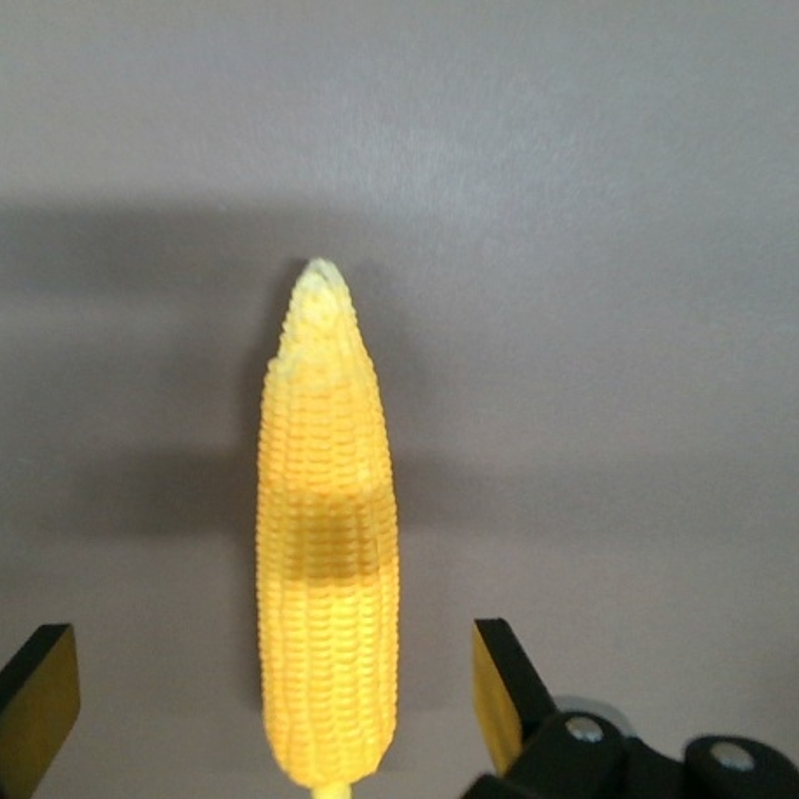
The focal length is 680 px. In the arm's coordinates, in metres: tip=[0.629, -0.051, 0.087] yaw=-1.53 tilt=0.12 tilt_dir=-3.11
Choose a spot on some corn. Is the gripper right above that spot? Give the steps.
Corn: at (326, 538)
Going straight down, the gripper lands at: (284, 540)
Gap right in the picture ≈ 0.013 m
Gap up in the picture ≈ 0.001 m
Picture right, in the arm's axes = (cos(yaw), sin(yaw)) = (cos(-1.53), sin(-1.53)) = (0.041, -0.999)
Picture up, in the arm's axes = (-sin(yaw), cos(yaw)) = (0.999, 0.041)
Move = gap right · picture right + gap up · picture up = 0.013 · (0.041, -0.999) + 0.001 · (0.999, 0.041) = (0.002, -0.013) m
Target = tip + move = (0.629, -0.051) + (0.002, -0.013) = (0.631, -0.064) m
Length of the move = √(0.002² + (-0.013)²) = 0.013 m
Lined up (within 0.02 m)? 0.013 < 0.02, so yes
